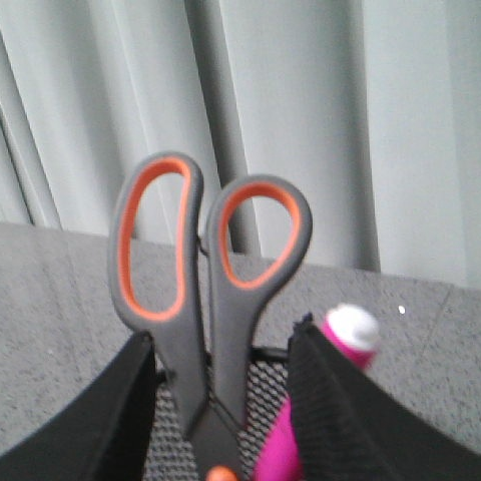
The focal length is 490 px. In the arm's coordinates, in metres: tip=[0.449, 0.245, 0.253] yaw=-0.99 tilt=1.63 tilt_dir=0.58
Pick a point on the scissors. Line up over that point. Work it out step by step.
Scissors: pixel (210, 405)
Going straight down, the gripper lands at: (229, 374)
Offset right in the picture ~ -0.006 m
Offset up in the picture ~ -0.003 m
Picture right, in the arm's axes = (cos(yaw), sin(yaw)) = (cos(-0.99), sin(-0.99)) = (0.549, -0.836)
Picture up, in the arm's axes = (-sin(yaw), cos(yaw)) = (0.836, 0.549)
Move = offset right * picture right + offset up * picture up = -0.006 * (0.549, -0.836) + (-0.003) * (0.836, 0.549) = (-0.006, 0.003) m
Goal = tip + move = (0.449, 0.245) + (-0.006, 0.003) = (0.443, 0.248) m
Length of the move = sqrt((-0.006)**2 + 0.003**2) = 0.007 m
Already lined up (within 0.02 m)? 0.007 < 0.02, so yes
